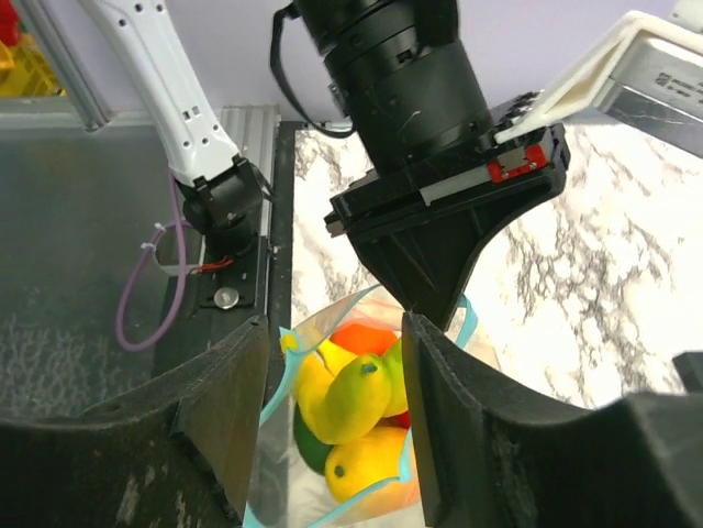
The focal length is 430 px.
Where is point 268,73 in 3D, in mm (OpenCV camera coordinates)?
(-138, -310, 686)

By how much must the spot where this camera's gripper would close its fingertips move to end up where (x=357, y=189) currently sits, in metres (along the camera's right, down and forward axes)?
(0.007, -0.052, 0.034)

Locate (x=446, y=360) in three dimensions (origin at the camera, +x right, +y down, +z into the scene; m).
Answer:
(0.021, 0.021, 0.098)

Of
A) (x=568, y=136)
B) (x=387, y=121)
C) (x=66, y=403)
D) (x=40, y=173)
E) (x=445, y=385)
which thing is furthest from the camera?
(x=568, y=136)

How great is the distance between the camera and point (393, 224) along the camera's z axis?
196mm

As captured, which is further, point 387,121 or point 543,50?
point 543,50

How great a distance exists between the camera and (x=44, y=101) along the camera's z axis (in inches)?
29.27

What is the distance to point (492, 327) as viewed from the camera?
0.53 meters

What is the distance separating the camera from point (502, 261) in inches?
22.75

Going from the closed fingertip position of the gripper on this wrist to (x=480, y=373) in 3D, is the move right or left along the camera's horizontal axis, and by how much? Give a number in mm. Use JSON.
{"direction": "right", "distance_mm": 32}

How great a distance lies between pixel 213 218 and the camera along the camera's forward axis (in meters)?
0.46

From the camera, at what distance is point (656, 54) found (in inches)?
4.81

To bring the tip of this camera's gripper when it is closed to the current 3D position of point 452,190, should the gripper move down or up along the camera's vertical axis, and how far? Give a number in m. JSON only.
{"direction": "up", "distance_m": 0.049}

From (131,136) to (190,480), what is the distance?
0.75 metres

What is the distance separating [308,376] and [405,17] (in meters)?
0.23

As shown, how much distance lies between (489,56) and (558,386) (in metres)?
0.51

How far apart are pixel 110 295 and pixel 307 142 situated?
0.37 meters

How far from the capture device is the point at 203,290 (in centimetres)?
53.8

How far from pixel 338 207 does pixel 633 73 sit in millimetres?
113

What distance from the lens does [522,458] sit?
4.9 cm

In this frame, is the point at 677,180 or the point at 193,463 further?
the point at 677,180

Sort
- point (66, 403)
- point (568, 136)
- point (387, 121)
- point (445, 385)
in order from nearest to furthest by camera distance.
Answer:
point (445, 385), point (387, 121), point (66, 403), point (568, 136)

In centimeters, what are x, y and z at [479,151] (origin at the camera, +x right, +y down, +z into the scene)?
(4.5, -4.1, 15.3)

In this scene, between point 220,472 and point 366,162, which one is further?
point 366,162

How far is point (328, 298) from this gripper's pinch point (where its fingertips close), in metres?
0.40

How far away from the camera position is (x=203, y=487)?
0.261 ft

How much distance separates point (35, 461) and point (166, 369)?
1.605 ft
